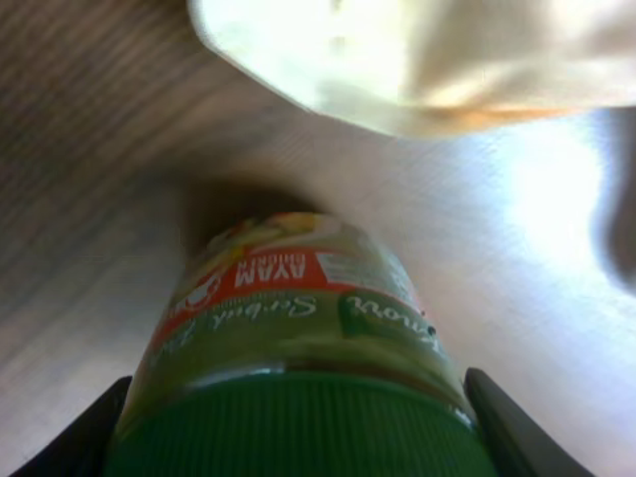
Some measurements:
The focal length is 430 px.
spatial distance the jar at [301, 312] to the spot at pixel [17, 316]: 3.9 in
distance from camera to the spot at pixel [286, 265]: 3.4 in
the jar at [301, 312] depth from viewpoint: 2.9 in
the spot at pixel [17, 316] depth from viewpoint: 4.8 in
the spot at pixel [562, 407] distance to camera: 7.2 in
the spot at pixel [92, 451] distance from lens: 2.5 in
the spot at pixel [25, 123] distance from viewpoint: 3.9 in
